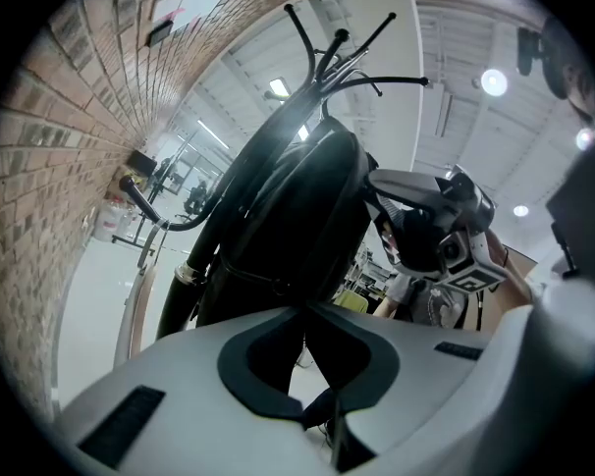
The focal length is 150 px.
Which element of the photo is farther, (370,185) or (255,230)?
(255,230)

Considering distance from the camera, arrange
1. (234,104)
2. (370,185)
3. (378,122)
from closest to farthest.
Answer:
(370,185) < (378,122) < (234,104)

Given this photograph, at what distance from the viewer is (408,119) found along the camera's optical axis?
0.957 m

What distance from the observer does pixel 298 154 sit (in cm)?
25.0

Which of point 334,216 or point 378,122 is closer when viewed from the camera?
point 334,216

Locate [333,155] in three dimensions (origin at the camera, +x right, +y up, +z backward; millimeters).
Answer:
(44, 103, -166)

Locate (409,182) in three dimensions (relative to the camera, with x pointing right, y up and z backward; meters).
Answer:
(0.114, 0.056, -0.122)

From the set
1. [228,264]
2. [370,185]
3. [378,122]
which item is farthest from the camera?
[378,122]

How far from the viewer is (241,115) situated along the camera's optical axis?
268.9cm

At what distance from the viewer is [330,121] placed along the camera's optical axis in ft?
0.828

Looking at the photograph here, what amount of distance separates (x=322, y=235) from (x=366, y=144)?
254.8cm

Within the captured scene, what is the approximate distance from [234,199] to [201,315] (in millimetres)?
187

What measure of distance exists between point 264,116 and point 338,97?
1.620 m

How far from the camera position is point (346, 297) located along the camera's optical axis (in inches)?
106.77

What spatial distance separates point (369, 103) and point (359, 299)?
307.4cm

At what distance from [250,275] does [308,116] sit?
269 mm

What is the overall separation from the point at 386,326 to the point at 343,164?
169 millimetres

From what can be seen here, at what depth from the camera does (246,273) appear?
17.2cm

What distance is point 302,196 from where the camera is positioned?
17.0 cm

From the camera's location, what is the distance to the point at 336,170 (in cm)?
16.5

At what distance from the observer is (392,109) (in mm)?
996

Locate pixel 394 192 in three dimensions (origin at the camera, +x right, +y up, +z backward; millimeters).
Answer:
(97, 45, -129)

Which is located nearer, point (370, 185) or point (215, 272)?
point (370, 185)
